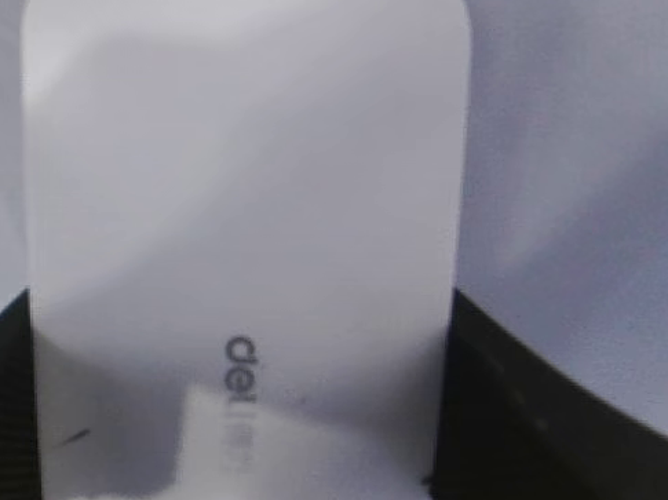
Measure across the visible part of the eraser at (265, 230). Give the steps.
Real size ≈ 5.9 cm
Edge pixels: (28, 230), (456, 230)
Apparent size = 456 - 28 = 428 px
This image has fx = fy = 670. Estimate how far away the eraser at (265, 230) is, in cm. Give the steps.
Distance = focal length · real size / apparent size = 670 · 5.9 / 428 = 9.2 cm
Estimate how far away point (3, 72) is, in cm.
12.5
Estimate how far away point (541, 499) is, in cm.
7.3
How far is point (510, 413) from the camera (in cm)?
7.9
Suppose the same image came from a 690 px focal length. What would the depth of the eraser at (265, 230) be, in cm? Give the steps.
Distance = focal length · real size / apparent size = 690 · 5.9 / 428 = 9.5 cm
